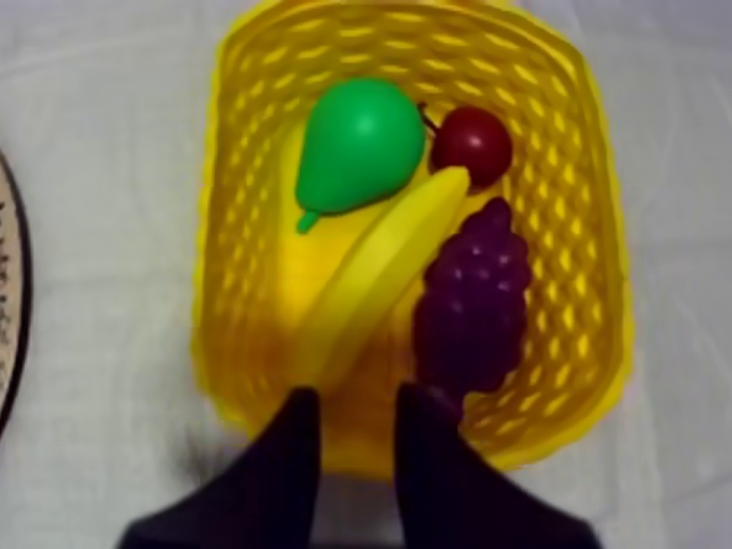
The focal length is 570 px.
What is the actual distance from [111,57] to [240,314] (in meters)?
0.224

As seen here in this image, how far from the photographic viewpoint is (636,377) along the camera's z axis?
1.038 feet

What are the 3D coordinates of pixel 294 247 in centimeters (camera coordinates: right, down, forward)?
(-4.0, -1.5, 31.5)

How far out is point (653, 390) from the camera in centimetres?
31.5

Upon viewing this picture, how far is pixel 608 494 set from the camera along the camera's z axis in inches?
11.78

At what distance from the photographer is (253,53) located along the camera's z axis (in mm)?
249

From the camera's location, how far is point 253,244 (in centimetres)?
27.1

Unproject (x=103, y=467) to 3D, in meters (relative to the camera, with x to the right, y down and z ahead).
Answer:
(-0.149, 0.109, 0.282)

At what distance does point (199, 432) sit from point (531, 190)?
226mm

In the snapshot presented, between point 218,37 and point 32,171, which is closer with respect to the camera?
point 32,171

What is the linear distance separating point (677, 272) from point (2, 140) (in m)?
0.461

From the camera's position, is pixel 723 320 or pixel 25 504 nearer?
pixel 25 504

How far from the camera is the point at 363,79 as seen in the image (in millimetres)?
281

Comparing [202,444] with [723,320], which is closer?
[202,444]

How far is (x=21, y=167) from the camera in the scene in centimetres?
31.7

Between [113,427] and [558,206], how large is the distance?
0.885ft

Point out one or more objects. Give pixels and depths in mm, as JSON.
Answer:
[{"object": "yellow lattice-walled basket", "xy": [604, 221], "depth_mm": 239}, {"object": "small red fruit", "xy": [474, 142], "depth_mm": 295}]

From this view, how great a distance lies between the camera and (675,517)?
299 millimetres
